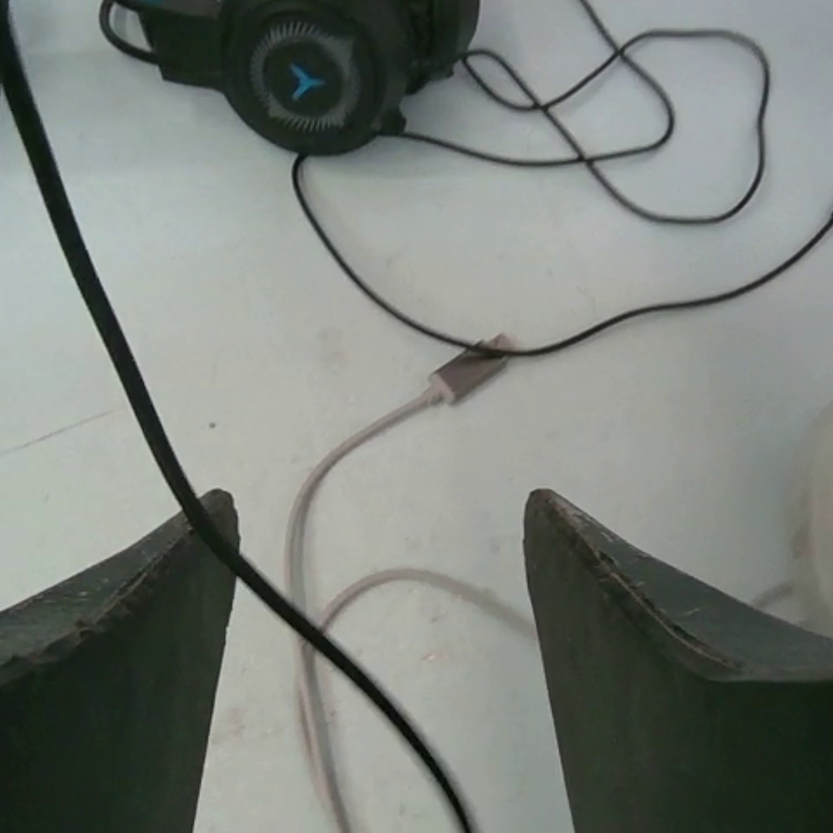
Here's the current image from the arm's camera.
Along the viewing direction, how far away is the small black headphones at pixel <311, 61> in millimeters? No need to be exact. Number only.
360
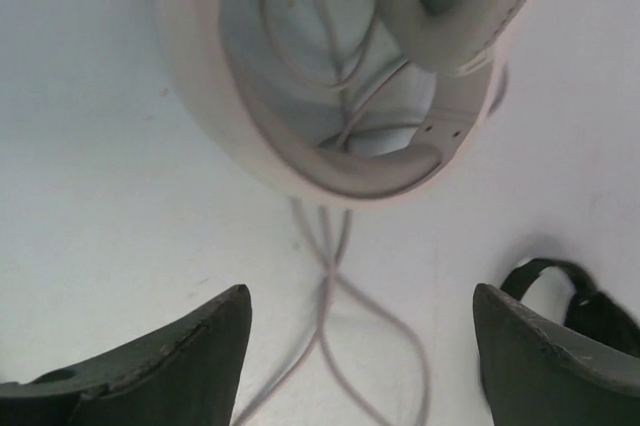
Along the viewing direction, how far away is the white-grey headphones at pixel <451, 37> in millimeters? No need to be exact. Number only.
235
